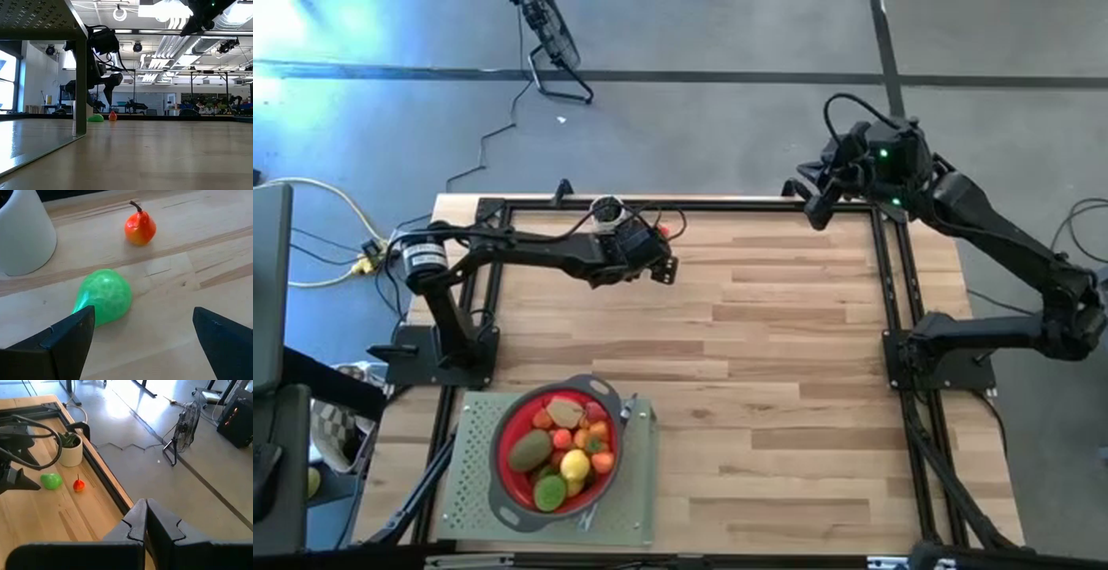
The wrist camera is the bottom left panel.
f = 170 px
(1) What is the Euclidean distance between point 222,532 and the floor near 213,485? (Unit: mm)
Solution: Around 543 mm
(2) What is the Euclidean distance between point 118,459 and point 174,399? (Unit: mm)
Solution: Around 1979 mm
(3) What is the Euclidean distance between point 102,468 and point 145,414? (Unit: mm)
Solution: Around 2282 mm
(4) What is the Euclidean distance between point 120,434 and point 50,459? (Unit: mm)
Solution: Around 1682 mm
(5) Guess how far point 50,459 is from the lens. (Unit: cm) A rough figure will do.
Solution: Around 54 cm
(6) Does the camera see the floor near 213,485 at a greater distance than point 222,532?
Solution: Yes
